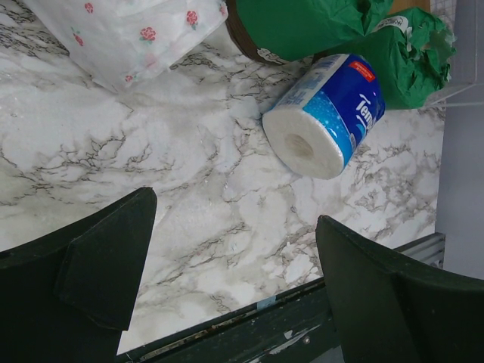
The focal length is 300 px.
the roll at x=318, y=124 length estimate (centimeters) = 14.5
